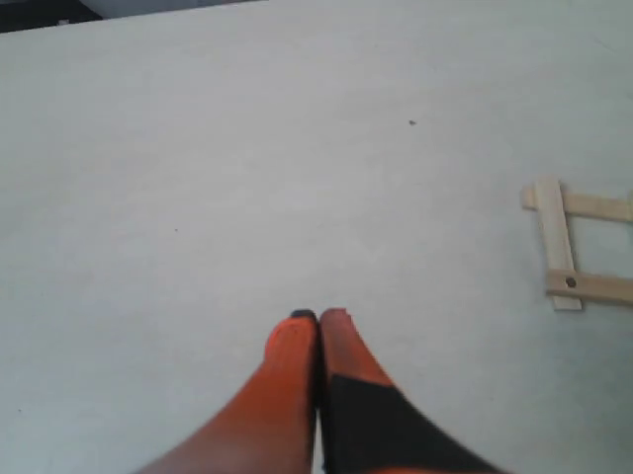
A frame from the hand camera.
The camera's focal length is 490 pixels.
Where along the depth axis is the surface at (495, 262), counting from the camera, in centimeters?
37.1 cm or so.
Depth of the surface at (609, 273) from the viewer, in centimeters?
About 36.8 cm from the camera.
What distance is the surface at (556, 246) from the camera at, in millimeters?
Approximately 375 mm.
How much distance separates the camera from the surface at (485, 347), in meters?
Estimated at 0.337 m.
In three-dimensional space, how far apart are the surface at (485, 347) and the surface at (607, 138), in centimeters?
Roughly 23.5 cm in a straight line.
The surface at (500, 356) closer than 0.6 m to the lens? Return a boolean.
True
